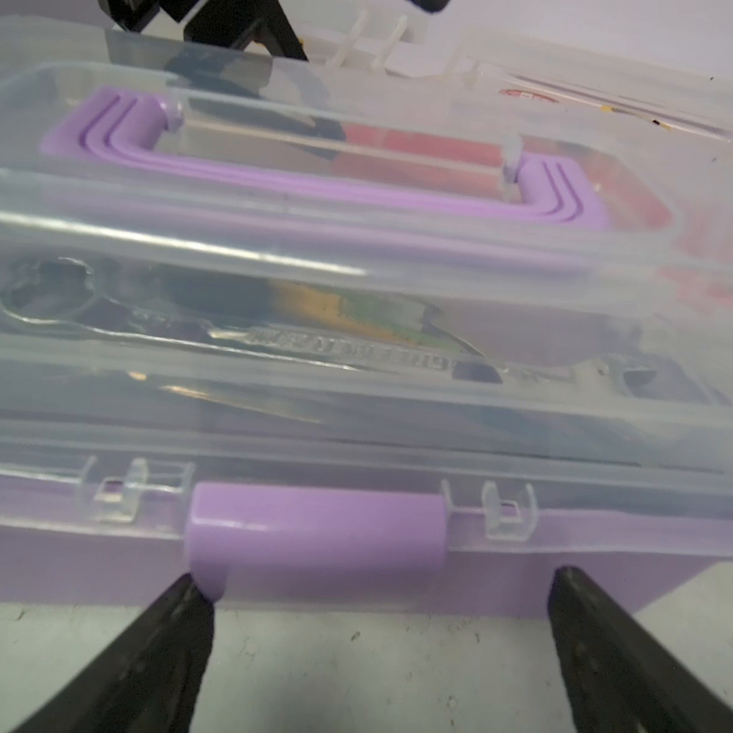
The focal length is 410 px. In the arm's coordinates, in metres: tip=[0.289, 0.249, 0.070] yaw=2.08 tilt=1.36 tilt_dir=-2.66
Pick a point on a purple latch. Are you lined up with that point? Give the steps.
Purple latch: pixel (292, 545)
Going straight down, the gripper lands at: (380, 596)
Error right in the image: about -0.019 m
Error up in the image: about -0.004 m
Image right, in the arm's axes = (cos(yaw), sin(yaw)) = (cos(2.08), sin(2.08)) = (-0.487, 0.873)
Image up, in the arm's axes = (-sin(yaw), cos(yaw)) = (-0.873, -0.487)
Move = error right * image right + error up * image up = -0.019 * (-0.487, 0.873) + (-0.004) * (-0.873, -0.487) = (0.013, -0.015) m
Target = tip + move = (0.289, 0.249) + (0.013, -0.015) = (0.302, 0.234) m
Distance to move = sqrt(0.013^2 + (-0.015)^2) = 0.01985 m
Lined up (within 0.02 m)? 0.01985 < 0.02, so yes
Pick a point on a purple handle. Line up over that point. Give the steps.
Purple handle: pixel (112, 131)
Going straight down, the gripper lands at: (380, 596)
Error right in the image: about -0.072 m
Error up in the image: about 0.058 m
Image right, in the arm's axes = (cos(yaw), sin(yaw)) = (cos(2.08), sin(2.08)) = (-0.487, 0.873)
Image up, in the arm's axes = (-sin(yaw), cos(yaw)) = (-0.873, -0.487)
Move = error right * image right + error up * image up = -0.072 * (-0.487, 0.873) + 0.058 * (-0.873, -0.487) = (-0.016, -0.091) m
Target = tip + move = (0.289, 0.249) + (-0.016, -0.091) = (0.273, 0.158) m
Distance to move = sqrt((-0.016)^2 + (-0.091)^2) = 0.092 m
Lined up before the move (within 0.02 m)? 0.092 >= 0.02, so no
